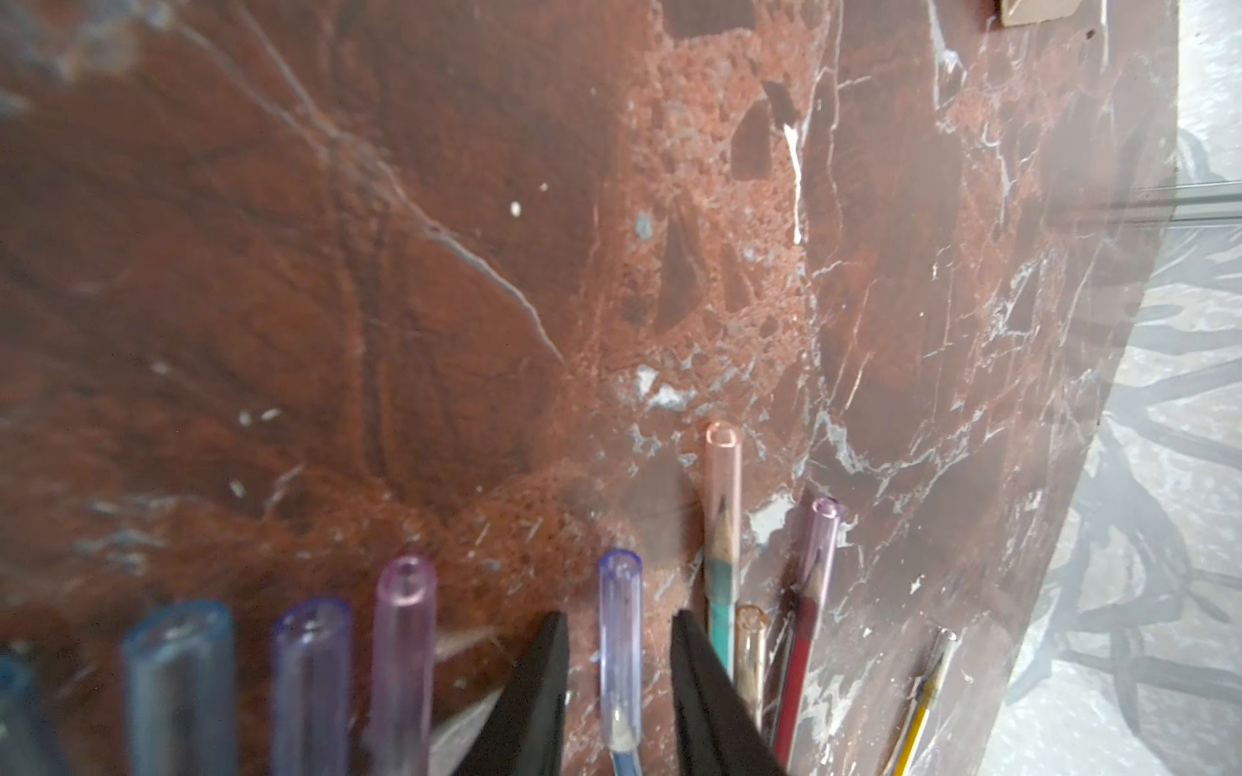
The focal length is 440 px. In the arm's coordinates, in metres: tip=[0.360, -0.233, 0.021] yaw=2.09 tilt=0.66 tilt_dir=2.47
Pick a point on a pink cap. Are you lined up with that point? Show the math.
Pink cap: at (722, 470)
Where the gripper would land, going straight down: (599, 613)
Offset right in the image ≈ 0.036 m
Offset up in the image ≈ 0.024 m
Image right, in the arm's axes = (cos(yaw), sin(yaw)) = (cos(2.09), sin(2.09)) = (-0.496, 0.868)
Image up, in the arm's axes = (-sin(yaw), cos(yaw)) = (-0.868, -0.496)
Move = offset right · image right + offset up · image up = 0.036 · (-0.496, 0.868) + 0.024 · (-0.868, -0.496) = (-0.039, 0.019) m
Target = tip + move = (0.360, -0.233) + (-0.039, 0.019) = (0.321, -0.214) m
Distance to move = √((-0.039)² + 0.019²) = 0.043 m
Lined up (within 0.02 m)? 0.043 ≥ 0.02, so no
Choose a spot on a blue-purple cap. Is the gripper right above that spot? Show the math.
Blue-purple cap: at (619, 590)
Where the gripper would land, going straight down: (599, 613)
Offset right in the image ≈ 0.005 m
Offset up in the image ≈ 0.004 m
Image right, in the arm's axes = (cos(yaw), sin(yaw)) = (cos(2.09), sin(2.09)) = (-0.496, 0.868)
Image up, in the arm's axes = (-sin(yaw), cos(yaw)) = (-0.868, -0.496)
Move = offset right · image right + offset up · image up = 0.005 · (-0.496, 0.868) + 0.004 · (-0.868, -0.496) = (-0.006, 0.002) m
Target = tip + move = (0.360, -0.233) + (-0.006, 0.002) = (0.354, -0.231) m
Distance to move = √((-0.006)² + 0.002²) = 0.006 m
Lined up (within 0.02 m)? 0.006 < 0.02, so yes
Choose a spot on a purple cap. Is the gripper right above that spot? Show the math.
Purple cap: at (823, 544)
Where the gripper would land, going straight down: (599, 613)
Offset right in the image ≈ 0.085 m
Offset up in the image ≈ -0.013 m, after correcting for the viewing angle (in raw pixels, the point is above the landing spot)
Image right, in the arm's axes = (cos(yaw), sin(yaw)) = (cos(2.09), sin(2.09)) = (-0.496, 0.868)
Image up, in the arm's axes = (-sin(yaw), cos(yaw)) = (-0.868, -0.496)
Move = offset right · image right + offset up · image up = 0.085 · (-0.496, 0.868) + (-0.013) · (-0.868, -0.496) = (-0.031, 0.080) m
Target = tip + move = (0.360, -0.233) + (-0.031, 0.080) = (0.329, -0.153) m
Distance to move = √((-0.031)² + 0.080²) = 0.086 m
Lined up (within 0.02 m)? 0.086 ≥ 0.02, so no
